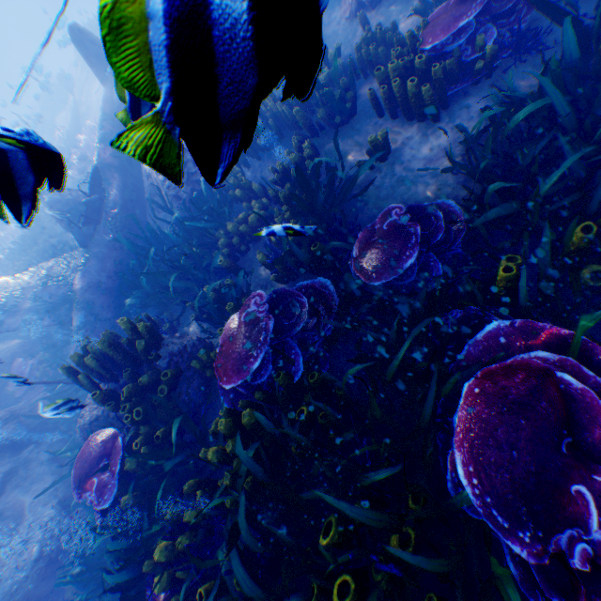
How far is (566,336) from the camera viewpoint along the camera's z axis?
2240 mm

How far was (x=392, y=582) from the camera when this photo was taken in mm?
2016

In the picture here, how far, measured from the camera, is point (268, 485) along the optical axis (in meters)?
2.05

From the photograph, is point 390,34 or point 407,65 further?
point 390,34

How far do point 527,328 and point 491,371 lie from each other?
80 cm

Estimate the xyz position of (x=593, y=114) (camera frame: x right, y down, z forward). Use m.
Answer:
(2.89, -1.84, 2.96)

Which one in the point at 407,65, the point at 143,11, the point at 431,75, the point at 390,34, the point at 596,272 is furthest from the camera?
the point at 390,34

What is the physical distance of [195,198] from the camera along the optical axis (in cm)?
677

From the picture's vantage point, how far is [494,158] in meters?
3.81

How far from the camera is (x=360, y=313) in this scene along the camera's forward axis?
363 cm

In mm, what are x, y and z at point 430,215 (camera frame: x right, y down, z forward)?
(1480, -967, 3420)

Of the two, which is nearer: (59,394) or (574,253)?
(574,253)

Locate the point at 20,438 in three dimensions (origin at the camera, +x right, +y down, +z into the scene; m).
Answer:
(-7.26, 3.56, 7.78)

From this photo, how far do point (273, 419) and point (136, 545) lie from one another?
2.27 m

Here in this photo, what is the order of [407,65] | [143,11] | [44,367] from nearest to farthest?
[143,11]
[407,65]
[44,367]

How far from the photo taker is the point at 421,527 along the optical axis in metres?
2.18

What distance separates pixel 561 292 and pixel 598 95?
2.18 metres

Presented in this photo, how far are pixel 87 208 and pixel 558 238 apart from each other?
400 inches

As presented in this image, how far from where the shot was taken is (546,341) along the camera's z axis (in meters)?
2.32

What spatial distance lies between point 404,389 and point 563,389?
1.43 meters

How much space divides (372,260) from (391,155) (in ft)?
7.99

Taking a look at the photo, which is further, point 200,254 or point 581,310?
point 200,254

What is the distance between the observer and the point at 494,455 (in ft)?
5.52
